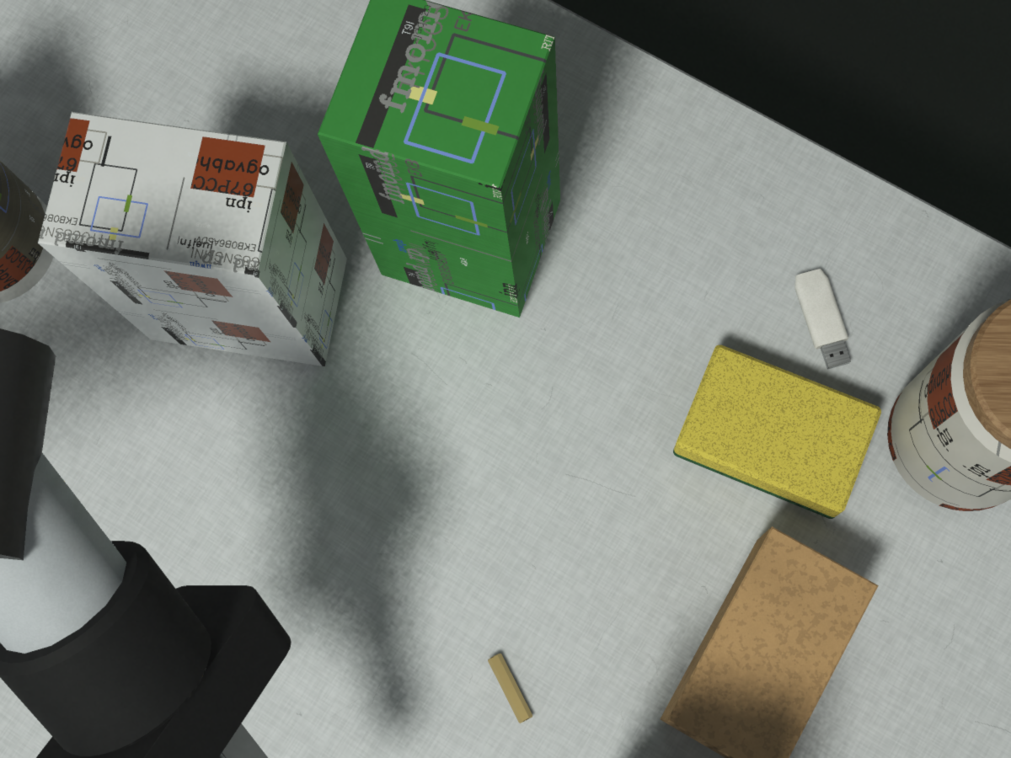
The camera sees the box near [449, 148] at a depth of 54 cm.
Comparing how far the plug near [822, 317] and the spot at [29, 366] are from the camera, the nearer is the spot at [29, 366].
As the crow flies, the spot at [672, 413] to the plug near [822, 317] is 9 cm.
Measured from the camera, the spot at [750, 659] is 62 cm away.
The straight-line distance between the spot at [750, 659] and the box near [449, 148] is 27 cm.
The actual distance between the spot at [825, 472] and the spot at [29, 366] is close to 39 cm.
